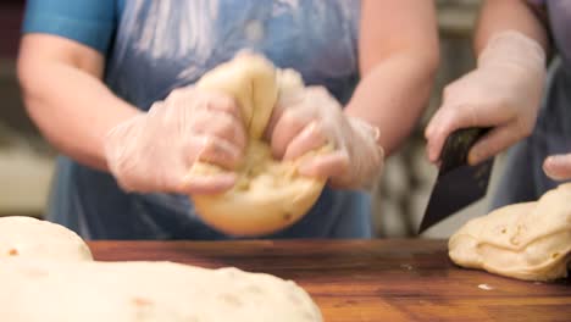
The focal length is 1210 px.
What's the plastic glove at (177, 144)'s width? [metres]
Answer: 0.11
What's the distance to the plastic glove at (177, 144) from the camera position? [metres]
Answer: 1.34
